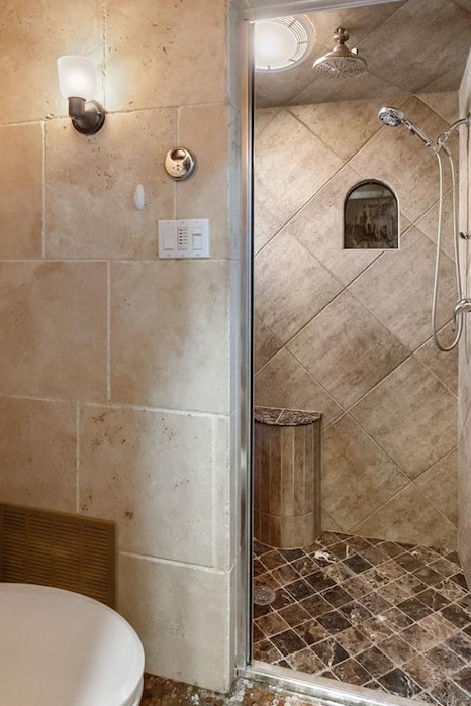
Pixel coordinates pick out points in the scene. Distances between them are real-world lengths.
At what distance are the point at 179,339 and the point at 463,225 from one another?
1550 mm

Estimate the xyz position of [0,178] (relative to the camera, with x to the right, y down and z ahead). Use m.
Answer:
(-0.80, -0.60, 1.59)

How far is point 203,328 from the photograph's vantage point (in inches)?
56.8

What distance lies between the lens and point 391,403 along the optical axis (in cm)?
257

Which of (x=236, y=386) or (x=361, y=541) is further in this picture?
(x=361, y=541)

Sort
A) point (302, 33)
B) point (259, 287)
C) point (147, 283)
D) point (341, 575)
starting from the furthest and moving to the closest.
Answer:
1. point (259, 287)
2. point (341, 575)
3. point (302, 33)
4. point (147, 283)

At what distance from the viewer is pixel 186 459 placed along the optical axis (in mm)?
1511

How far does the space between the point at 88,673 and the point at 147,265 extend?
1020 mm

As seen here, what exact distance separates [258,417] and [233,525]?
3.57 feet

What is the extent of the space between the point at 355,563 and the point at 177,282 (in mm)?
1699

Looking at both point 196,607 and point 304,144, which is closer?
point 196,607

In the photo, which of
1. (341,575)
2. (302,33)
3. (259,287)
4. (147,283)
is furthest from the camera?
(259,287)

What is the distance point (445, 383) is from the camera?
2.49 meters

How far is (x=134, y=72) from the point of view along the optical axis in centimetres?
141

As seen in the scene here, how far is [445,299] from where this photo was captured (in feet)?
7.99

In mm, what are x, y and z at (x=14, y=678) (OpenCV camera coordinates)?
(-465, 677, 1080)

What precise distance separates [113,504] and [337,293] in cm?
158

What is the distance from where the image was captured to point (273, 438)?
2503mm

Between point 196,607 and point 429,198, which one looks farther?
point 429,198

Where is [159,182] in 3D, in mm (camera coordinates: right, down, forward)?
(-231, -519, 1425)

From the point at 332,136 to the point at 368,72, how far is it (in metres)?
0.40

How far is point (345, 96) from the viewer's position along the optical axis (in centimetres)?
239

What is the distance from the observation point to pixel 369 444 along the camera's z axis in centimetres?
261
